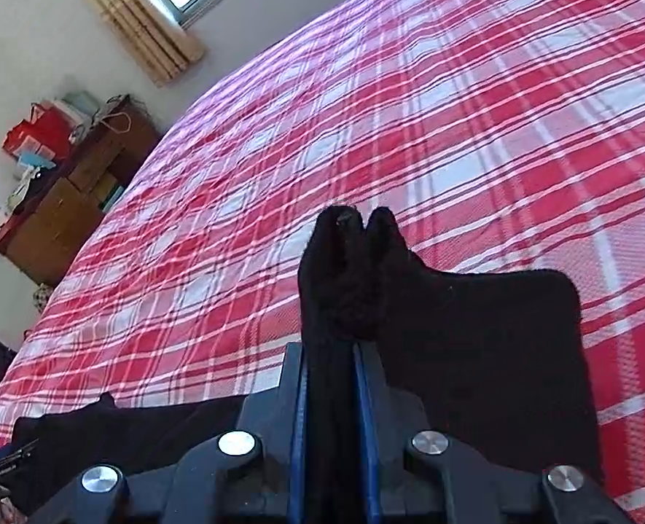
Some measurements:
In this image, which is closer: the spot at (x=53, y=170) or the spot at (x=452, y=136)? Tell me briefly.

The spot at (x=452, y=136) is nearer the lens.

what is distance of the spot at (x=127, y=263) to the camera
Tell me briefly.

The camera is 72.6 centimetres from the spot at (x=127, y=263).

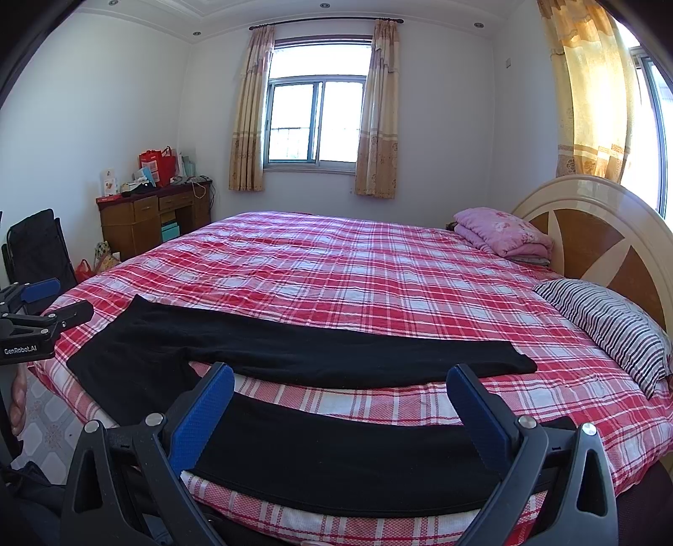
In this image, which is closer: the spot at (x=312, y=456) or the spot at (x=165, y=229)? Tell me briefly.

The spot at (x=312, y=456) is nearer the lens.

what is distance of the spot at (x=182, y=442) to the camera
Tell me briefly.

The camera is 6.0 centimetres from the spot at (x=182, y=442).

